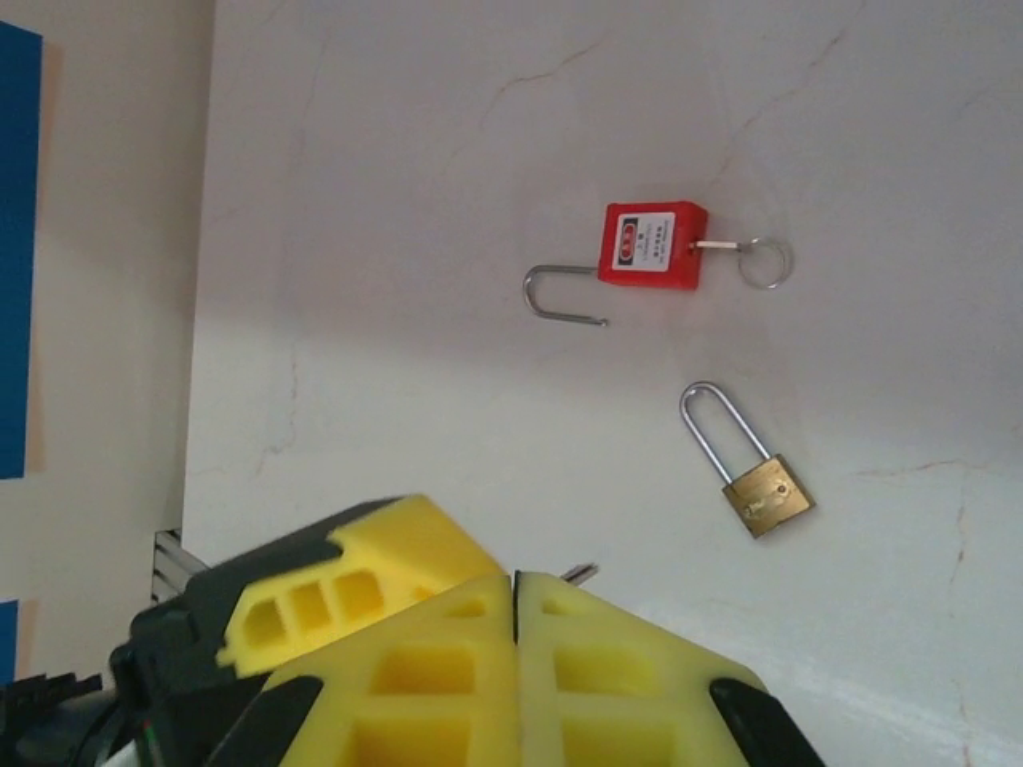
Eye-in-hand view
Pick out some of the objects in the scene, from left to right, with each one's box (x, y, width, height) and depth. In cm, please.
- red padlock: [523, 201, 268, 125]; 29.2 cm
- brass padlock: [679, 382, 136, 156]; 26.7 cm

